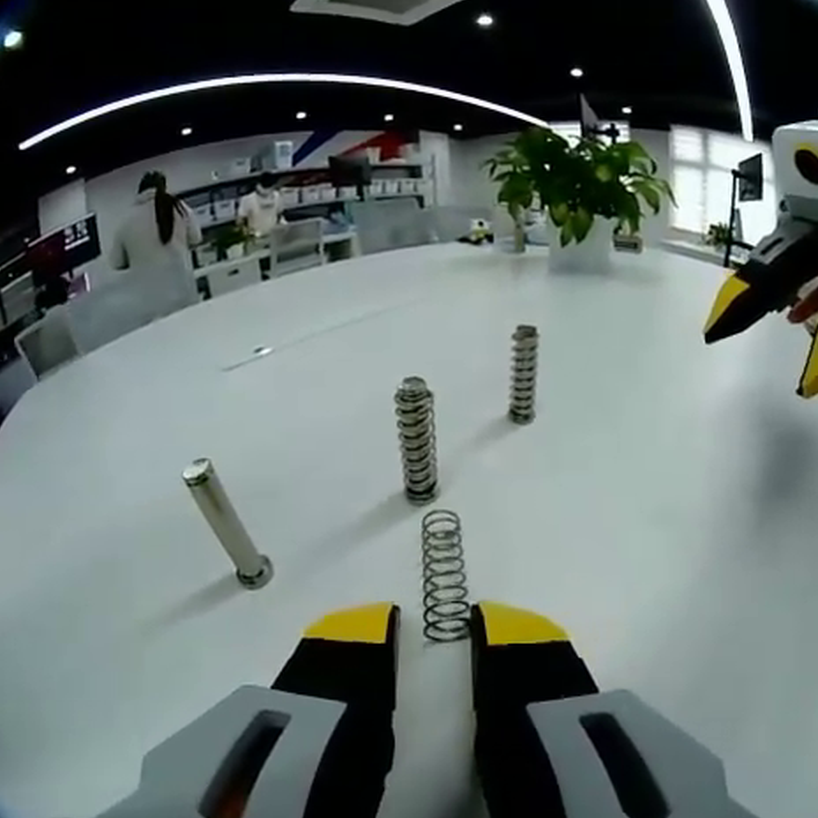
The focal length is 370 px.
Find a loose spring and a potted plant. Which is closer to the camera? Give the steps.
Loose spring: pixel (446, 566), depth ≈ 13.9 cm
Potted plant: pixel (579, 180), depth ≈ 55.4 cm
Compare the depths: 13.9 < 55.4
Answer: loose spring
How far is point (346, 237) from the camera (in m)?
2.828
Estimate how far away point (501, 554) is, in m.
0.143
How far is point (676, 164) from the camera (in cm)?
330.1
